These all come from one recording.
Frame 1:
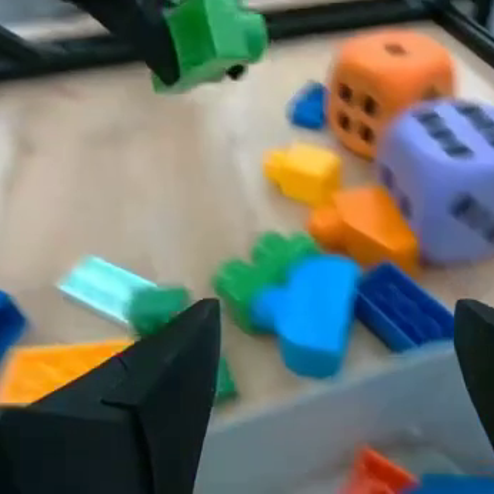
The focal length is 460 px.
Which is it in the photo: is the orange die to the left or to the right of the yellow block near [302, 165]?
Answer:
right
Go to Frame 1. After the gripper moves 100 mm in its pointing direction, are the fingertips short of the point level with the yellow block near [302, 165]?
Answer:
yes
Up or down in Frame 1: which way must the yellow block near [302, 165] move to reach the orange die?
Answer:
up
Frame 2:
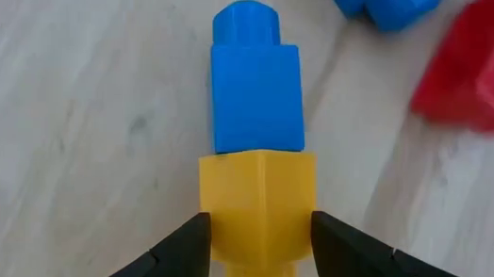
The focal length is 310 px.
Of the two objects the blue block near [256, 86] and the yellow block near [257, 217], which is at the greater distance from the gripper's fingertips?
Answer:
blue block
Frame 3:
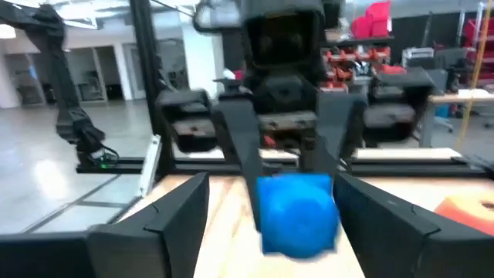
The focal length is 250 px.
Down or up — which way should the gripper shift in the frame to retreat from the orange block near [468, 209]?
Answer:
up
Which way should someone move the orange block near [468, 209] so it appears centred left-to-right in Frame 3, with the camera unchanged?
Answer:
left
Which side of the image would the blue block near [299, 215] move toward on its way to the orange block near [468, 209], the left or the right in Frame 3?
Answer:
right
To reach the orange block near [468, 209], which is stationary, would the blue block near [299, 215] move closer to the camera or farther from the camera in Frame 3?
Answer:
farther
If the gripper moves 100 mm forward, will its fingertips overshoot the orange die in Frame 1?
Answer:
no
